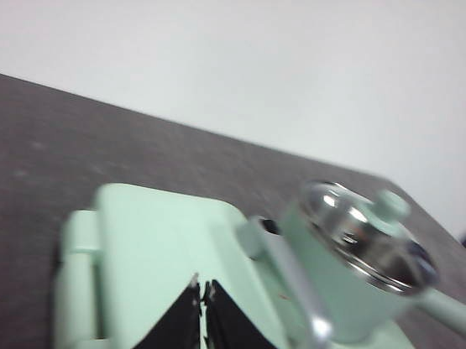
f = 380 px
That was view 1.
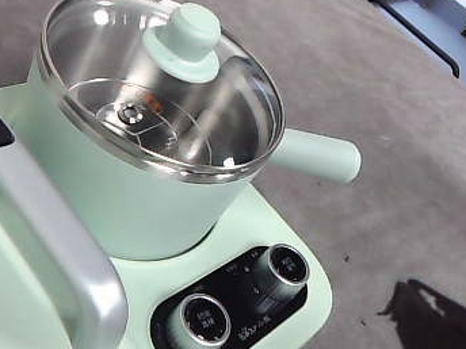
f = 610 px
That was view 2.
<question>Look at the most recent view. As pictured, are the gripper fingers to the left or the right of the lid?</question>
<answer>right</answer>
